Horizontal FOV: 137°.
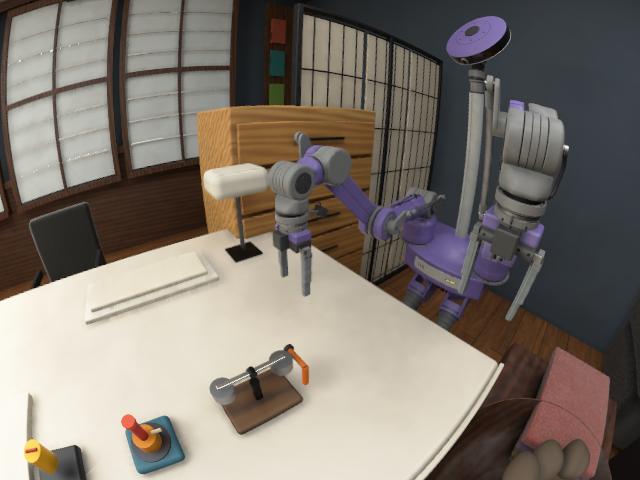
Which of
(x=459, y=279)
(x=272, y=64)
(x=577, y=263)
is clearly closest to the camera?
(x=459, y=279)

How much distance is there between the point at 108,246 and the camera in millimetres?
2295

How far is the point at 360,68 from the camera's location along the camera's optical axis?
1201 millimetres

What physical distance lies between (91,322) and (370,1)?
10.900 feet

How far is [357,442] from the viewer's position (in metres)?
0.41

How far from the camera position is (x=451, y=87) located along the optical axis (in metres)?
1.78

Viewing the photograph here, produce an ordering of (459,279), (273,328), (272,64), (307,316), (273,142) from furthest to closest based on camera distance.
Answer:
(272,64) → (273,142) → (459,279) → (307,316) → (273,328)

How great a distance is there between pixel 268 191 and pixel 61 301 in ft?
3.23

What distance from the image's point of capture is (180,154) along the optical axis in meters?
2.46

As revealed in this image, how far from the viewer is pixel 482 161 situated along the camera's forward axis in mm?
1792

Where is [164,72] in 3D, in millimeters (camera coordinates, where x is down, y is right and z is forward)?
(-1643, -1525, 1953)

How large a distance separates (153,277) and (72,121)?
2.29 meters

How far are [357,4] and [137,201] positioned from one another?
10.524 ft

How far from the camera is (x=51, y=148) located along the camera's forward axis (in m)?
1.50

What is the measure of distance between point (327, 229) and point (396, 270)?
1064mm

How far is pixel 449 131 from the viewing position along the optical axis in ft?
6.36

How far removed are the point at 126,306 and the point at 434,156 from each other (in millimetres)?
2174

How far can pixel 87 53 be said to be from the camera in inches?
53.85

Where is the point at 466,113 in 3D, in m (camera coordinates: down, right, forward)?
(-1.018, 1.179, 1.764)

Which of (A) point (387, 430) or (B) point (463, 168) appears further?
(B) point (463, 168)

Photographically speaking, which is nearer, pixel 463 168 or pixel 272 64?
pixel 463 168

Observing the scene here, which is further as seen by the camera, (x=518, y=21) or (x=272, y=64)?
(x=272, y=64)

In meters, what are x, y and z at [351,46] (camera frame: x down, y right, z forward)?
(-0.985, 0.160, 1.109)
